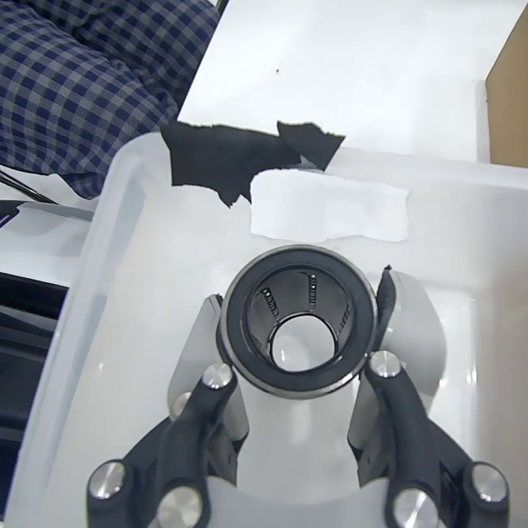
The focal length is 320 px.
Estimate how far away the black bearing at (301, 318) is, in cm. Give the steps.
True span ~ 5.3 cm
Endpoints: (253, 385), (345, 259)
Span in the image = sqrt((345 - 253)**2 + (385 - 259)**2) = 156 px
Depth = focal length * true span / span in the image = 320 * 5.3 / 156 = 10.9 cm
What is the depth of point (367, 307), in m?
0.106
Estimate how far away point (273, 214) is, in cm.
14.8
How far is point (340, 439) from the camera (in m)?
0.178
